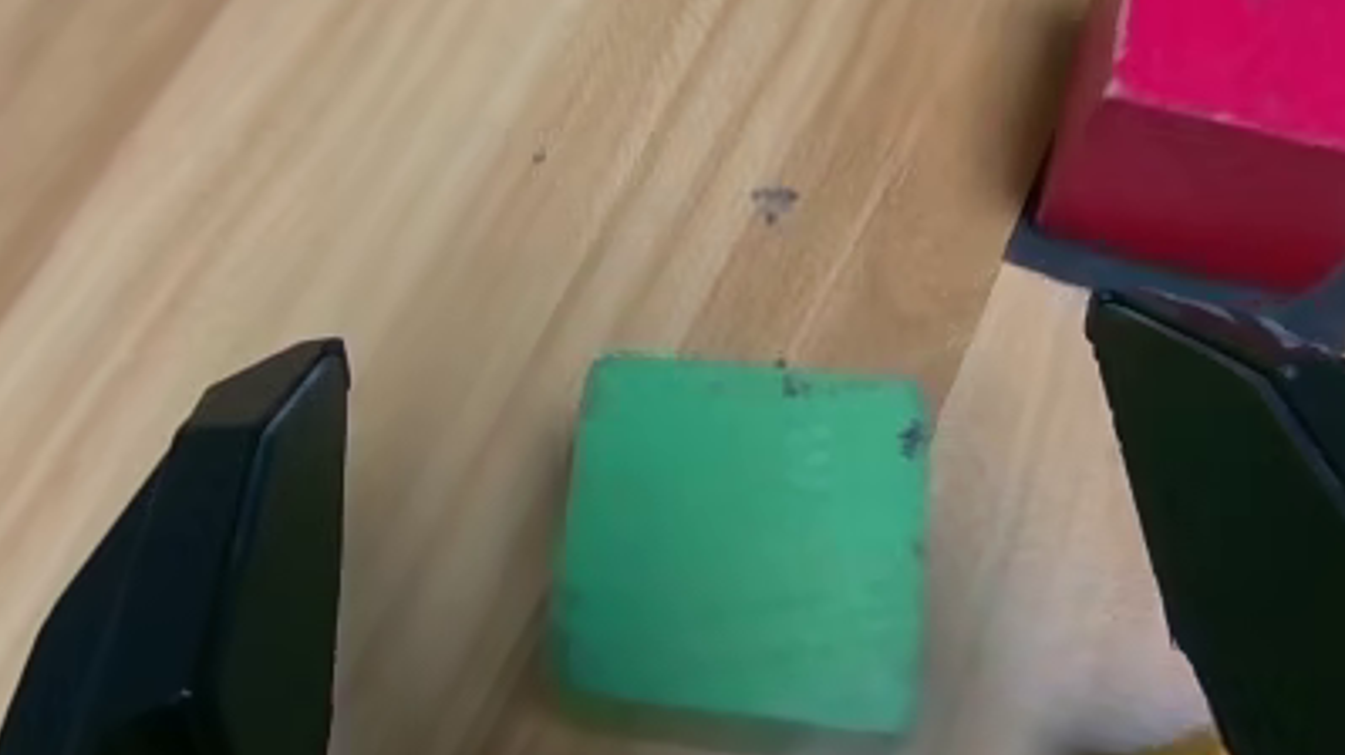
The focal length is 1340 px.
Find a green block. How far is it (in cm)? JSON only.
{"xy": [743, 554], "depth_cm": 14.9}
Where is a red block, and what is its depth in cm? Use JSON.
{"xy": [1252, 116], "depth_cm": 16.4}
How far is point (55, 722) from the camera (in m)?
0.07
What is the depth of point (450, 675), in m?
0.18
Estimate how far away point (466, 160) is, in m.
0.21
